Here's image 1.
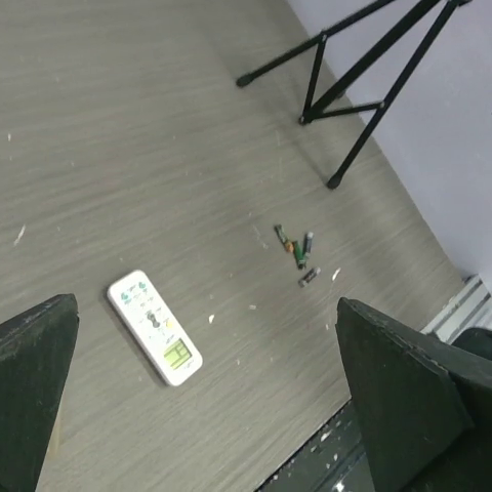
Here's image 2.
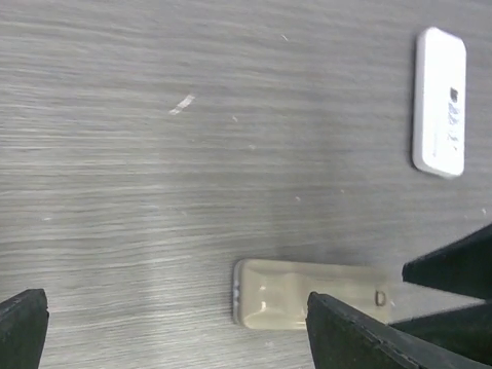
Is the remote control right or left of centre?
Right.
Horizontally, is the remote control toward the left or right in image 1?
Left.
